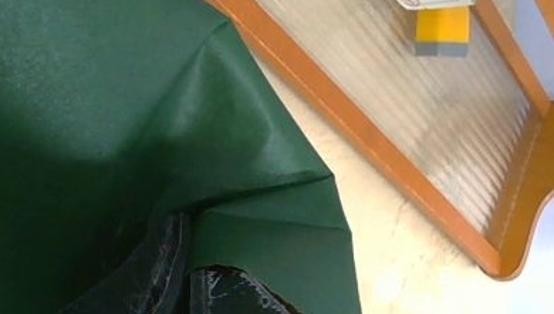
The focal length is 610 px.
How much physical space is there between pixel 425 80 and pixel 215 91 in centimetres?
38.0

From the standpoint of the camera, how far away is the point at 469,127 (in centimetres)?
56.9

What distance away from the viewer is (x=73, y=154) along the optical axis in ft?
0.483

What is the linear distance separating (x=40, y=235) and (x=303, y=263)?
0.066m

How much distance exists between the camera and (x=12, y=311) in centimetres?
15.0

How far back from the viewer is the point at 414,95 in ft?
1.618

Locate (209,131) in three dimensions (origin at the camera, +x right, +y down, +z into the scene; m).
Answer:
(-0.017, -0.006, 0.152)

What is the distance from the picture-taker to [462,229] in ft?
1.782

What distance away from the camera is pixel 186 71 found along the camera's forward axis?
151mm

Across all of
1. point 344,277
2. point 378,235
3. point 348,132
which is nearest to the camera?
point 344,277

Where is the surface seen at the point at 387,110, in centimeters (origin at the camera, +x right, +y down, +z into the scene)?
(8.2, -3.6, 47.0)

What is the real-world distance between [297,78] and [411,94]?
15.5cm

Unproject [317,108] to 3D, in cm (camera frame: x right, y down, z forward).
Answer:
(2.5, -3.1, 39.2)

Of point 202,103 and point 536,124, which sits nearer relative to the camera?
point 202,103

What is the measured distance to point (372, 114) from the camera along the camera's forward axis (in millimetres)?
458

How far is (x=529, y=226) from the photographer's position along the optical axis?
602mm

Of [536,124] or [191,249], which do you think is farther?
[536,124]

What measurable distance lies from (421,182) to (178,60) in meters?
0.364

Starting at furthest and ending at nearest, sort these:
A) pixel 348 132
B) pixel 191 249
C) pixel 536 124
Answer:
pixel 536 124 → pixel 348 132 → pixel 191 249

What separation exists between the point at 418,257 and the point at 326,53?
8.60 inches

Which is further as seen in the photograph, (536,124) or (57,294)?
(536,124)

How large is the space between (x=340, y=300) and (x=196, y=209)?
1.58 inches

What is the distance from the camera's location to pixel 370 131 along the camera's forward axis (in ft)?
1.403
